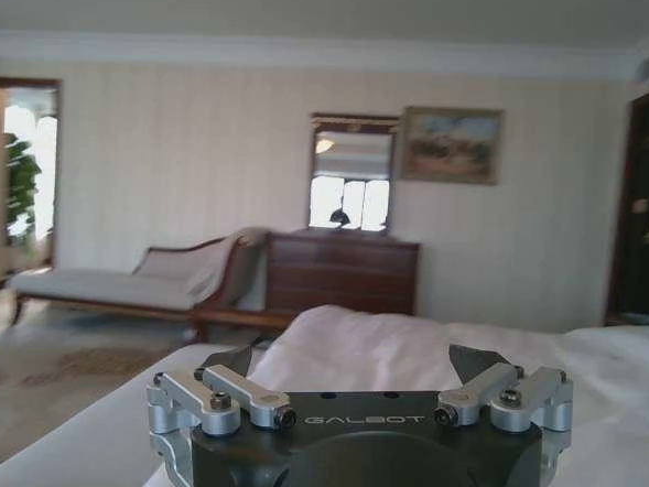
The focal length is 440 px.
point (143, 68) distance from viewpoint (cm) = 376.8
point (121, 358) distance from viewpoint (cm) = 270.3
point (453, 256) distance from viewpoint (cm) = 356.6
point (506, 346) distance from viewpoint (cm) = 136.9
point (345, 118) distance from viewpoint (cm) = 357.8
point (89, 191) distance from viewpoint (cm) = 385.2
